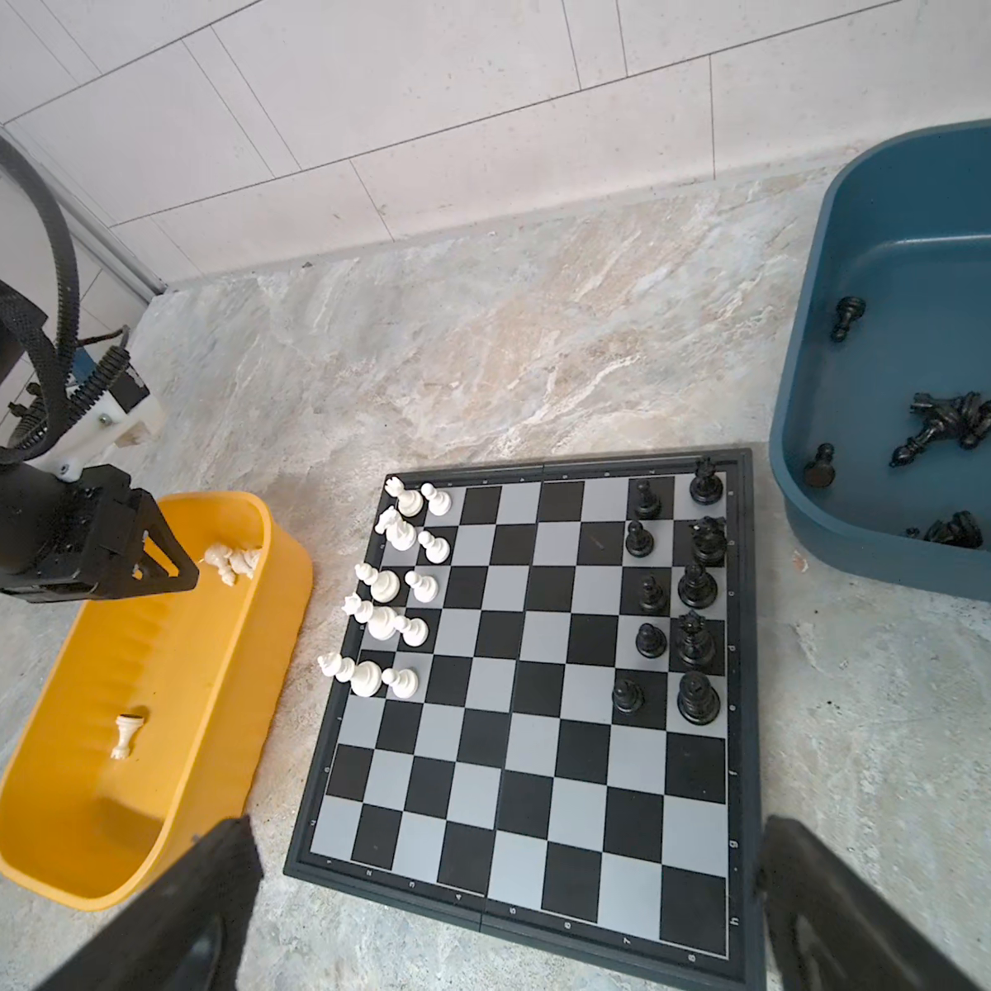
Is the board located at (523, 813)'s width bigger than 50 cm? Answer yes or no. No.
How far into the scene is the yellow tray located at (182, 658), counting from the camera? Maybe 44.6 cm.
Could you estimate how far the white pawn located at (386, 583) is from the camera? The camera is 36.6 cm from the white pawn located at (386, 583).
